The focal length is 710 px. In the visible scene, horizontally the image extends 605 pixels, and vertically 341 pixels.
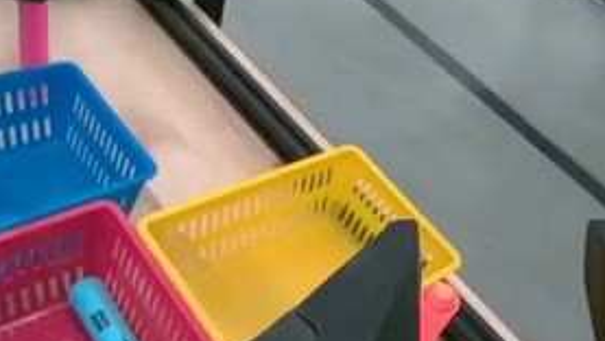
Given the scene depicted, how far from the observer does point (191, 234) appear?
42.6 cm

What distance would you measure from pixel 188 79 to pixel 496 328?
30.5 cm

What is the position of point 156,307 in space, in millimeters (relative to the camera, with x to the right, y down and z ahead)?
(-71, 68, 383)

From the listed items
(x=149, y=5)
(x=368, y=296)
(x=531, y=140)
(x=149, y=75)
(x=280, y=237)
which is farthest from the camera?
(x=531, y=140)

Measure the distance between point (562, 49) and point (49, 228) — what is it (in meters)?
2.42

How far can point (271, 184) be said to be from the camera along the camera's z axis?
445 millimetres

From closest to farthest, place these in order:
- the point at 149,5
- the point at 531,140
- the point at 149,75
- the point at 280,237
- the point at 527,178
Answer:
the point at 280,237
the point at 149,75
the point at 149,5
the point at 527,178
the point at 531,140

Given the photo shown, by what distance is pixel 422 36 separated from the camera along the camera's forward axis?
2342 mm

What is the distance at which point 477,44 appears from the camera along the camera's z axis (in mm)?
2381

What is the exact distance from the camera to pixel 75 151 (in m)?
0.49

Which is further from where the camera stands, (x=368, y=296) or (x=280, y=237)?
(x=280, y=237)

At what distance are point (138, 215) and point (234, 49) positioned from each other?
181mm

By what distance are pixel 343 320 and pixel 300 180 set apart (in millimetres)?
384

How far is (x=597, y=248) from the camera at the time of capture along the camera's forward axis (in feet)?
0.31

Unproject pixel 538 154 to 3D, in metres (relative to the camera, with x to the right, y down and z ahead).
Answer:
(0.698, -0.045, 2.012)

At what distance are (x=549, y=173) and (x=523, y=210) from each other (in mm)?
209

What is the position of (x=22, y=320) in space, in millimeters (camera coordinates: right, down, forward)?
(-142, 77, 409)

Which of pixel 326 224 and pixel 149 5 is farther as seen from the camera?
pixel 149 5

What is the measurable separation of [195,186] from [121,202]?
0.278 feet

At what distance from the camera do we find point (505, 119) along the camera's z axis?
6.880 ft

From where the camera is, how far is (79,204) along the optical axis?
40.4cm

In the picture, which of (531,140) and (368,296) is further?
(531,140)

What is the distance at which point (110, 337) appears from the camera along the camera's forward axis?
15.34 inches
